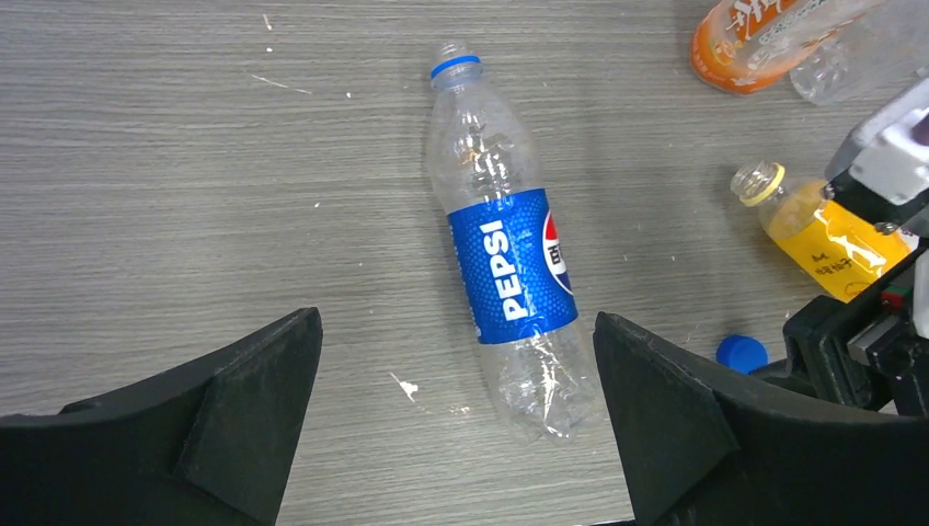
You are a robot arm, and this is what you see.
Input: How far is the yellow bottle at 837,247 from my fingertips (cm)? Roughly is fine. Just the number.
Output: 27
Input: Where is the blue cap at 740,351 left-right relative to the gripper fingers, and how far (cm)? Roughly is fine.
Output: 19 to the right
Input: Quick sanity check: is the pepsi bottle at 482,158 closer than 6.6 centimetres to the end effector tips?
Output: No
Input: Along the gripper's pointing direction, would the blue cap at 740,351 lie beyond a 3.2 centimetres advance?
Output: Yes
